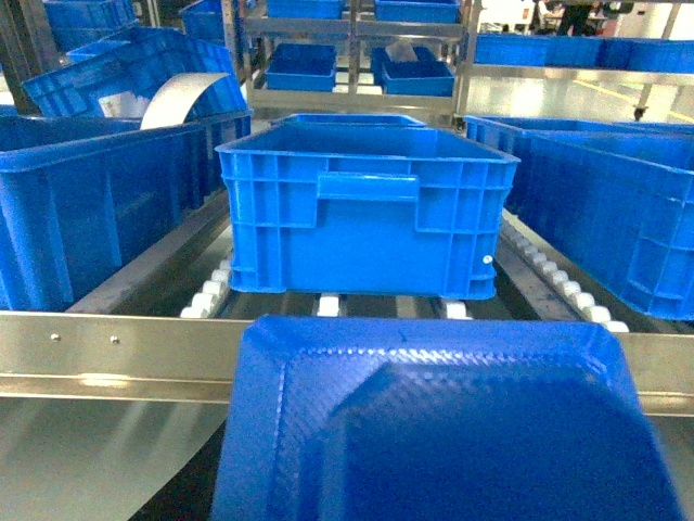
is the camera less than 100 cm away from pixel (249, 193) Yep.
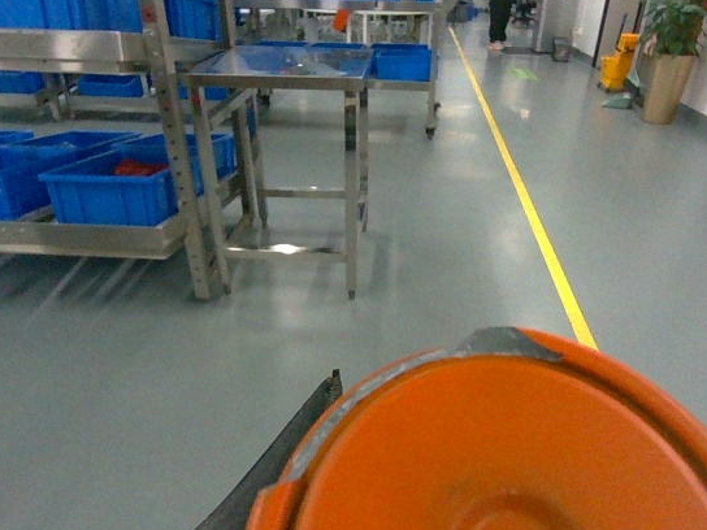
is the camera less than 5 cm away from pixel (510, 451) Nope.
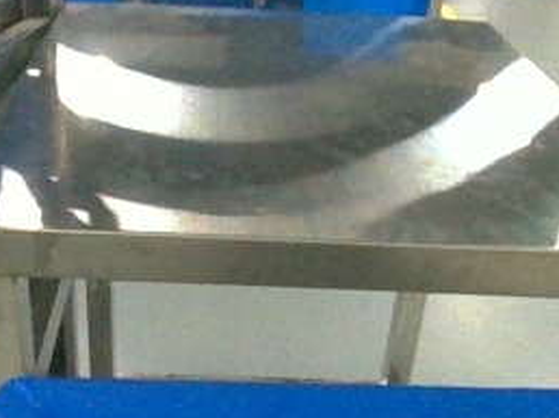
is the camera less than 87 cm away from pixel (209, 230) Yep.
